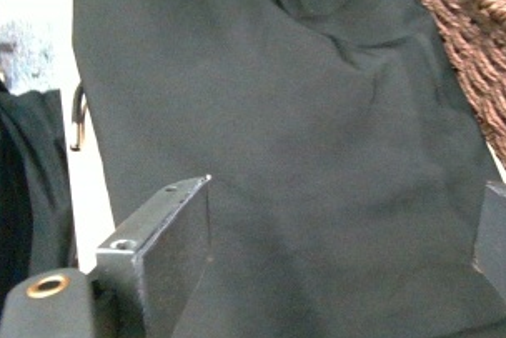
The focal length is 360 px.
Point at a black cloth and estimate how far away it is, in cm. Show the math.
Position in the image: (270, 82)
Edges: (109, 187), (478, 132)
Size in the image = sqrt((478 - 109)^2 + (187 - 132)^2) = 373 px
True size ≈ 19.9 cm
Distance from the camera = focal length * true size / size in the image = 360 * 19.9 / 373 = 19.2 cm
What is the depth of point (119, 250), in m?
0.064
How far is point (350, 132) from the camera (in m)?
0.189
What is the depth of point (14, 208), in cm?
24.5
